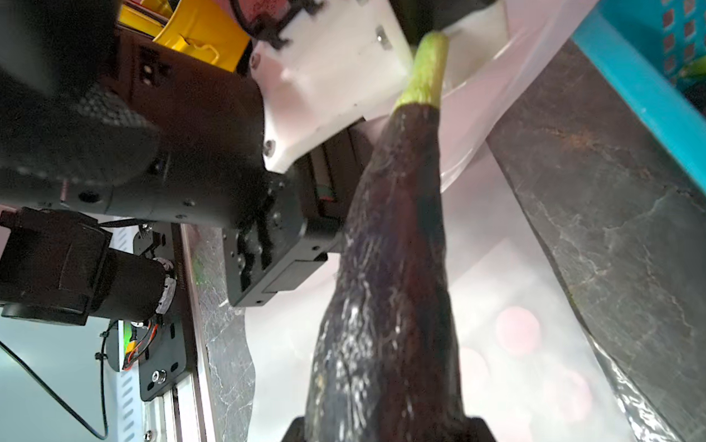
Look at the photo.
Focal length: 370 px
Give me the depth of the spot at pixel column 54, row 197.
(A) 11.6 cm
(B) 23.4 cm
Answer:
A
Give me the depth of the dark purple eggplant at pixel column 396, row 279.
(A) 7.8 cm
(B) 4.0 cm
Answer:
A
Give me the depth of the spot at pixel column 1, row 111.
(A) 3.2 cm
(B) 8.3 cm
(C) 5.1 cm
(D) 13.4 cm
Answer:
B
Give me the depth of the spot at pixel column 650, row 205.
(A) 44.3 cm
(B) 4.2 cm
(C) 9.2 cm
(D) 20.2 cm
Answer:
D
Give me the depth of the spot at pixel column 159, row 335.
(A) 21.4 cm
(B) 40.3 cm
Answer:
B
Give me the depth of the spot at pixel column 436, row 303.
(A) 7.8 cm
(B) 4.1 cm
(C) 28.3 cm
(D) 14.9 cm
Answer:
A
